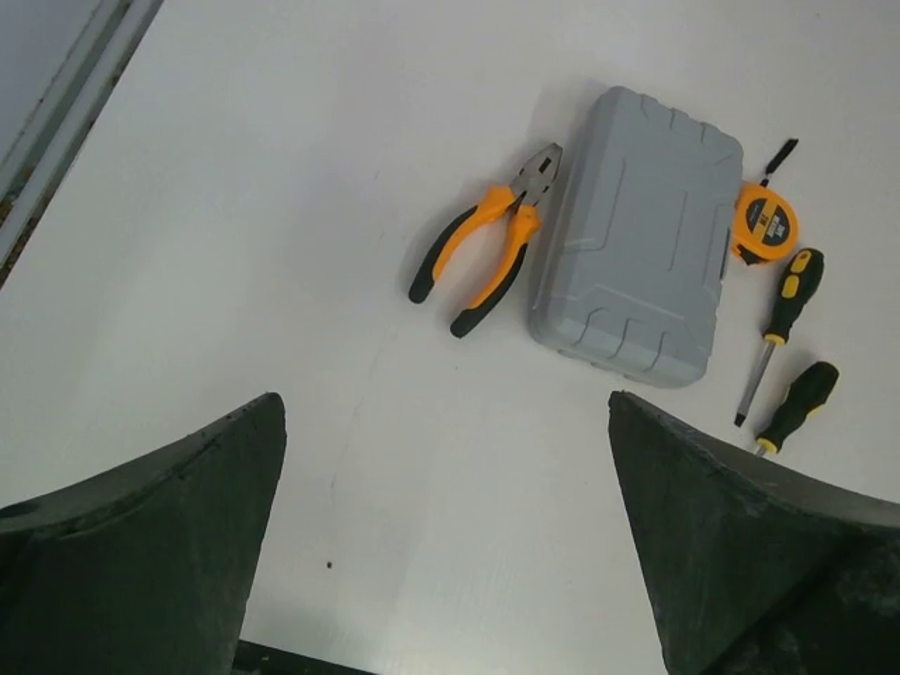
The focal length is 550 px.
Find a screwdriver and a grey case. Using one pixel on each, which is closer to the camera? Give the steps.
Screwdriver: at (798, 284), depth: about 41.7 cm
Grey case: at (636, 252), depth: about 36.1 cm
Compare the depths: 36.1 < 41.7
Answer: grey case
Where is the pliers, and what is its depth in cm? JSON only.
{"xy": [516, 197], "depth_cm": 38.7}
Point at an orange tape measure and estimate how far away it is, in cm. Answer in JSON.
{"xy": [767, 225], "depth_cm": 42.4}
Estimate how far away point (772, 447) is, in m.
0.39
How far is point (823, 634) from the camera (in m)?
0.07
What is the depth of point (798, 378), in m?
0.41
